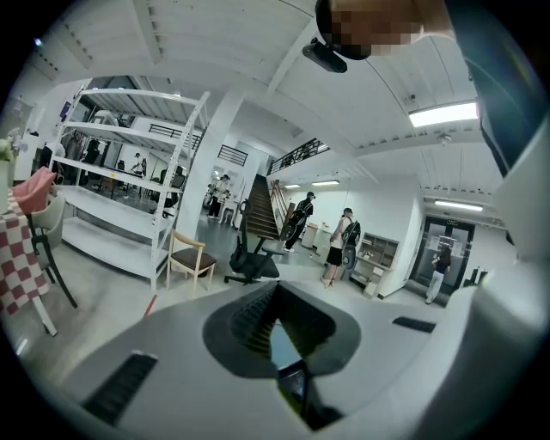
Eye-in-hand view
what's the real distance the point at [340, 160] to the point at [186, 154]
about 3.105 metres
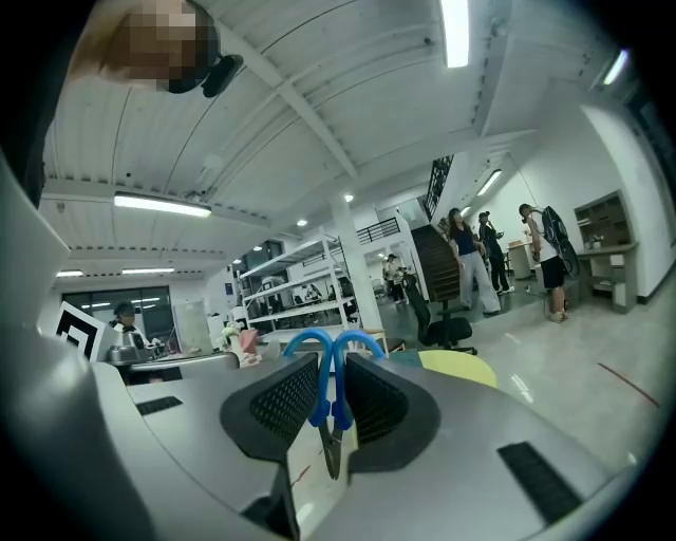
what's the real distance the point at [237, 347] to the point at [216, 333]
about 3.945 metres
